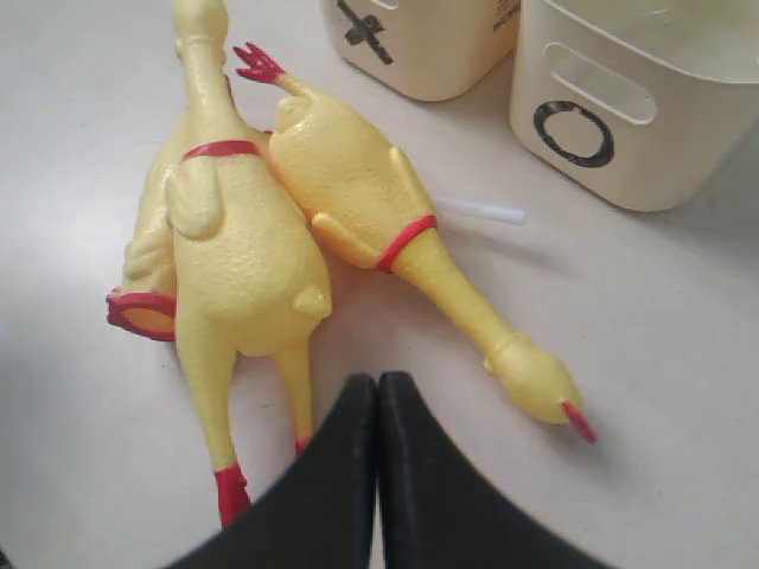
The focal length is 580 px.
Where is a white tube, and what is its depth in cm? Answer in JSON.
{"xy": [467, 208], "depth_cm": 44.6}
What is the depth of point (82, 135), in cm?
51.6
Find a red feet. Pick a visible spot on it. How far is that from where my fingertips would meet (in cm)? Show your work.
Where the fingertips would meet: pixel (375, 415), depth ≈ 12.0 cm
Red feet: pixel (265, 70), depth ≈ 45.5 cm
Ahead = object depth − fingertip depth = 45.5 − 12.0 = 33.5 cm
Right of the fingertips ≈ -8.7 cm
Down from the fingertips ≈ -17.9 cm
Distance = √(ahead² + right² + down²) = √(33.5² + (-8.7)² + (-17.9)²) = 39.0 cm
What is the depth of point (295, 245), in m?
0.315
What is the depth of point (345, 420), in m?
0.095
